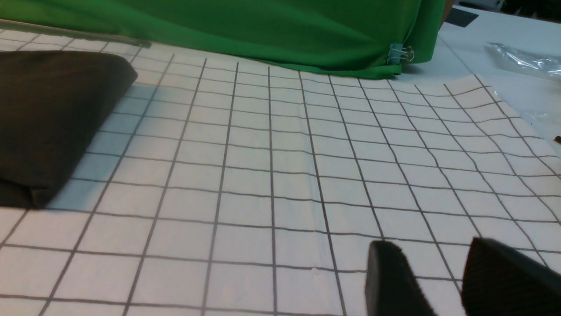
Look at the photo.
lens-to-pixel 23,274 distance (cm) ... 24
the shirt near 47,118 distance to camera (cm) ... 32
distance from camera to pixel 358,103 (cm) ... 50
pixel 248,68 vs pixel 418,267 closest ... pixel 418,267
pixel 342,152 rearward offset from pixel 172,177 (cm) ... 7
camera range to pixel 253,126 (cm) ... 42
